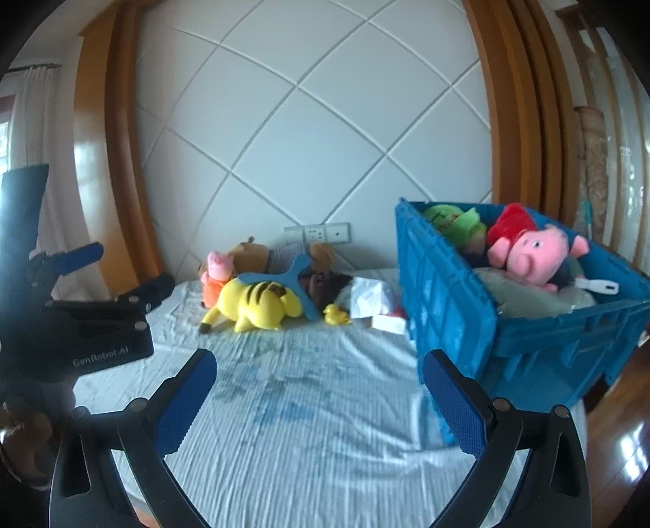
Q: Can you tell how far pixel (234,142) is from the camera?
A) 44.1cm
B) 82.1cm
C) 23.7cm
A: B)
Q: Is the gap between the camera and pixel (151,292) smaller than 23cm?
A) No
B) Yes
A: B)
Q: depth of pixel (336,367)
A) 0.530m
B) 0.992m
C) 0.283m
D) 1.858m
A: A)
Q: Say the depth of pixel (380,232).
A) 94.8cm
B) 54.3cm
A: A)
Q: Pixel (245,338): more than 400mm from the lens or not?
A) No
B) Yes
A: B)
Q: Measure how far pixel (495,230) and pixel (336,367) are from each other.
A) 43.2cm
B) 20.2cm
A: A)
